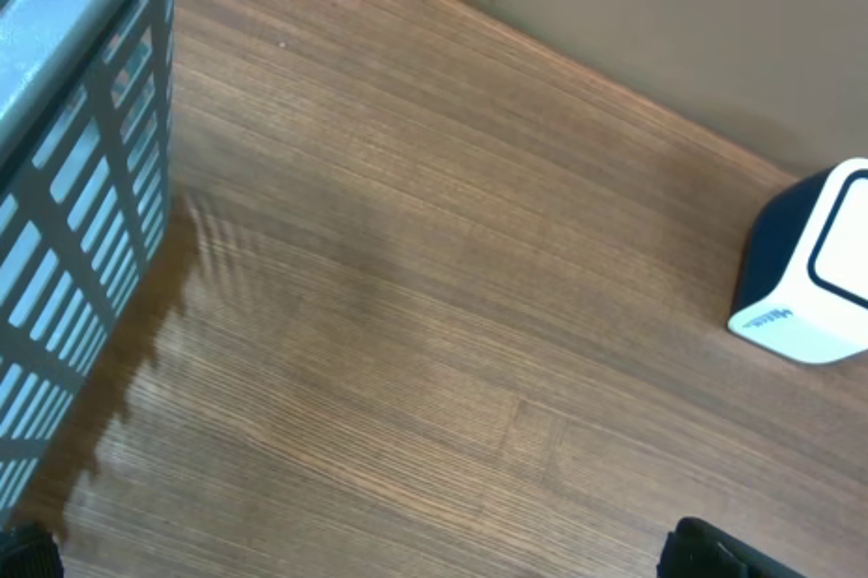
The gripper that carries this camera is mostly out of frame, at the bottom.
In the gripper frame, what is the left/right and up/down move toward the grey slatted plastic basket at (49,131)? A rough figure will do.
3 inches left; 2 inches up

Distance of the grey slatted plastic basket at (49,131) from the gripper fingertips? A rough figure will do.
5 inches

